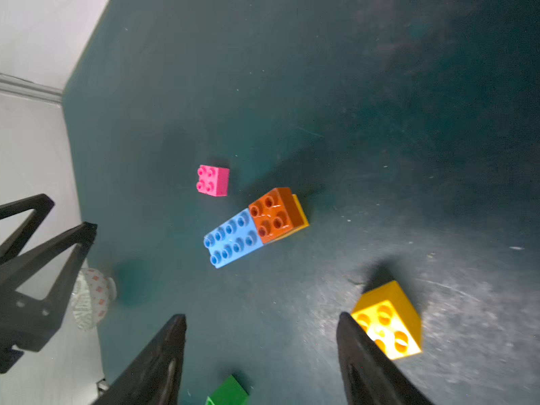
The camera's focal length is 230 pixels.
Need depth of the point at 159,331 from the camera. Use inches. About 3.2 inches from the camera.
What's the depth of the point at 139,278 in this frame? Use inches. It's 16.1 inches away.
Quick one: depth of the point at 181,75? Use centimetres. Maybe 32.4 centimetres.
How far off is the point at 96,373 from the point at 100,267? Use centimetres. Around 26.0 centimetres.
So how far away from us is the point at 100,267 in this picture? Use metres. Around 0.508 metres.
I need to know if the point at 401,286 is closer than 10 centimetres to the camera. nope
